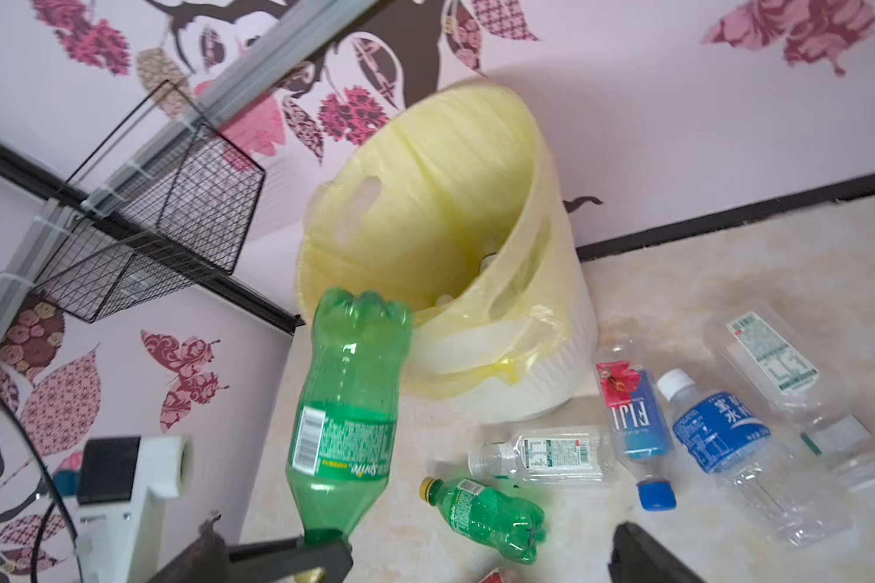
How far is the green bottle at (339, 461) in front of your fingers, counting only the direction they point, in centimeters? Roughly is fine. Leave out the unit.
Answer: 10
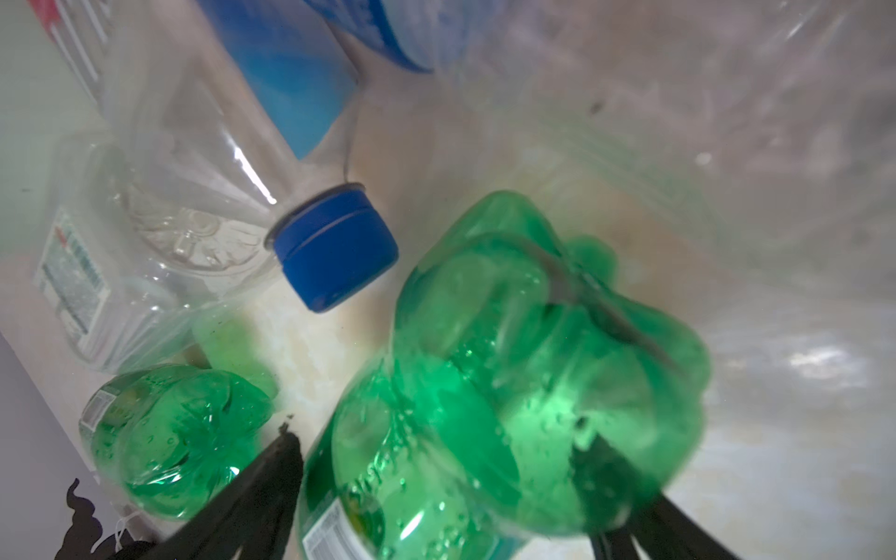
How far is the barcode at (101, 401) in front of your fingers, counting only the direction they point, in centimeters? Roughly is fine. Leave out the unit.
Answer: 6
